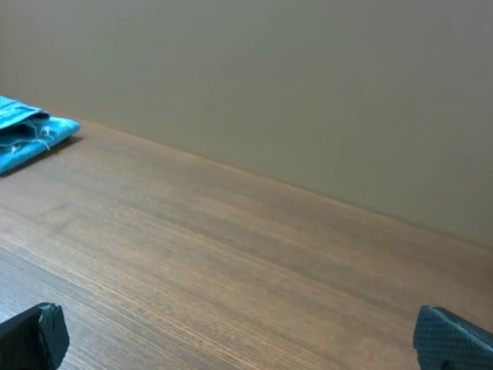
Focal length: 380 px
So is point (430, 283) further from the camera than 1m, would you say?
no
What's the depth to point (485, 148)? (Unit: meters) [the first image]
0.518m
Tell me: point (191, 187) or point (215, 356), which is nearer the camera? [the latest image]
point (215, 356)
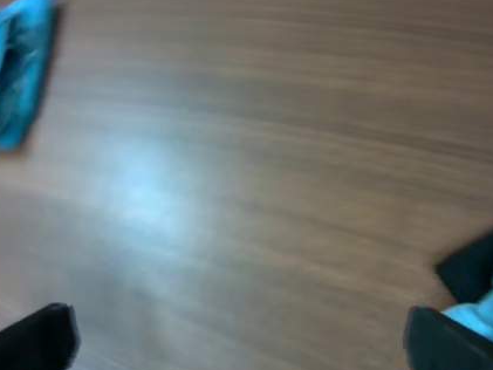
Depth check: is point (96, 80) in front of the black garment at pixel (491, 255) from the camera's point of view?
no
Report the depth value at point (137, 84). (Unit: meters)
0.499m
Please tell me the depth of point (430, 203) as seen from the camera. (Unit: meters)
0.361m
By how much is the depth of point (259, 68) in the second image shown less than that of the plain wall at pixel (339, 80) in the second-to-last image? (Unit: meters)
0.110m
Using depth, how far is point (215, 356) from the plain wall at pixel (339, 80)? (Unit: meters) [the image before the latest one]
0.423m
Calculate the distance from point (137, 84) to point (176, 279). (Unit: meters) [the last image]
0.262m
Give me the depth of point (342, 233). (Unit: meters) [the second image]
0.375m
